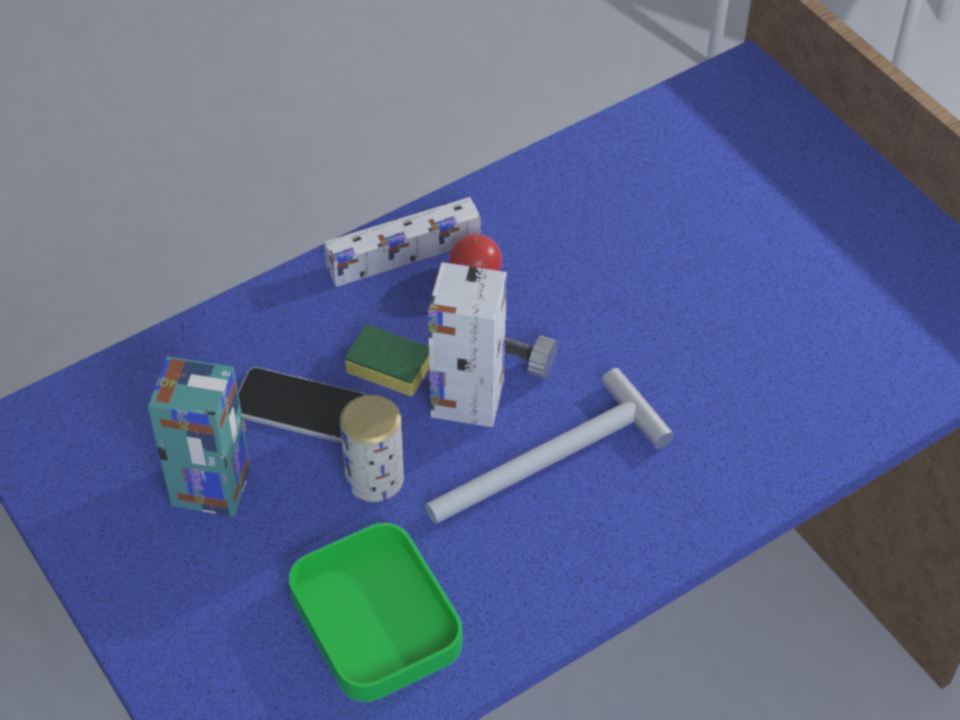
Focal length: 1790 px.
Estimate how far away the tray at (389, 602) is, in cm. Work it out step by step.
Actual size ≈ 15.1 cm
Opposite edges: (316, 643), (434, 578)
Size in pixels = √((434 − 316)² + (643 − 578)²) = 135 px
Depth = focal length × actual size ÷ size in pixels = 1790 × 15.1 ÷ 135 = 200.2 cm
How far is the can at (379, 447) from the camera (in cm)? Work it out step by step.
Actual size ≈ 6.5 cm
Opposite edges: (343, 450), (401, 446)
Size in pixels = √((401 − 343)² + (450 − 446)²) = 58 px
Depth = focal length × actual size ÷ size in pixels = 1790 × 6.5 ÷ 58 = 200.6 cm
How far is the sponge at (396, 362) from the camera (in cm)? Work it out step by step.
Actual size ≈ 9.5 cm
Opposite edges: (351, 346), (425, 373)
Size in pixels = √((425 − 351)² + (373 − 346)²) = 79 px
Depth = focal length × actual size ÷ size in pixels = 1790 × 9.5 ÷ 79 = 215.3 cm
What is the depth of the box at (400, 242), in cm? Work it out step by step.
Actual size ≈ 20.2 cm
Opposite edges: (326, 265), (480, 218)
Size in pixels = √((480 − 326)² + (265 − 218)²) = 161 px
Depth = focal length × actual size ÷ size in pixels = 1790 × 20.2 ÷ 161 = 224.6 cm
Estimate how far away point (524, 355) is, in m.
2.127
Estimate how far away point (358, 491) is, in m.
2.016
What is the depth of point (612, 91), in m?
3.727
